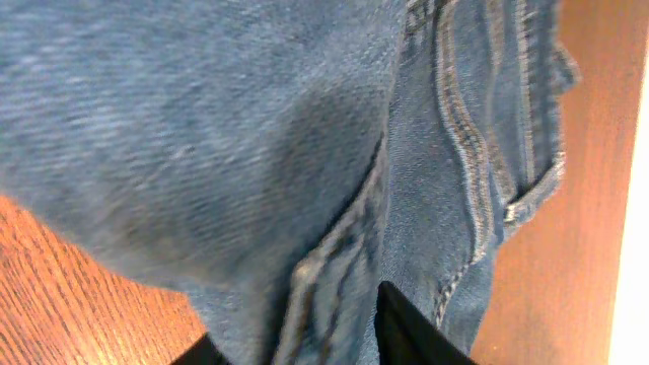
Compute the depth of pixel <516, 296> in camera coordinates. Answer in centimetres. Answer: around 32.3 cm
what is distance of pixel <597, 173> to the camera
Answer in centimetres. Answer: around 38.4 cm
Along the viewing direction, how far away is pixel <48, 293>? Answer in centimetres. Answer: around 12.1 cm
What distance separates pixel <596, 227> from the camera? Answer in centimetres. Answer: around 40.9 cm
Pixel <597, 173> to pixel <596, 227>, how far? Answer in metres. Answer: around 0.074 m
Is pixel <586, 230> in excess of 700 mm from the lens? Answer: no
